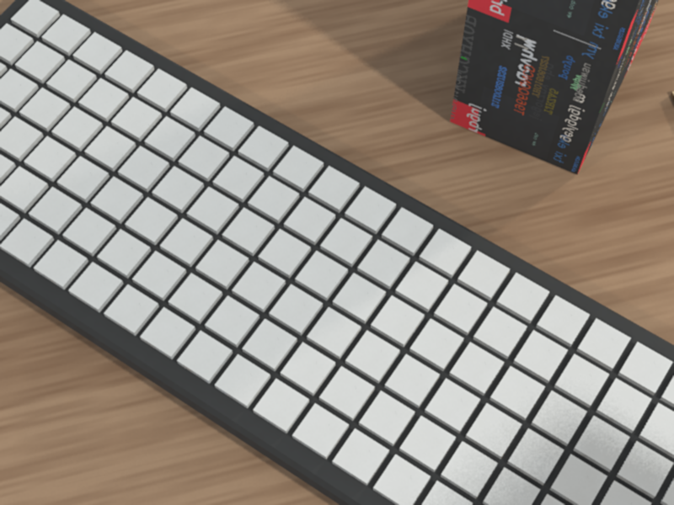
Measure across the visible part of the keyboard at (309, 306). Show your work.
True size ≈ 13.1 cm
Opposite edges: (236, 436), (382, 180)
Size in pixels = √((382 - 236)² + (436 - 180)²) = 295 px
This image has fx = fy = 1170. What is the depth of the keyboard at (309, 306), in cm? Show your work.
Depth = focal length · true size / size in pixels = 1170 · 13.1 / 295 = 52.0 cm
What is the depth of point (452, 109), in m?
0.540
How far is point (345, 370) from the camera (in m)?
0.472
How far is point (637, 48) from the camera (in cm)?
55.8
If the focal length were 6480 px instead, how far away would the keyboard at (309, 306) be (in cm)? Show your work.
Depth = focal length · true size / size in pixels = 6480 · 13.1 / 295 = 287.8 cm
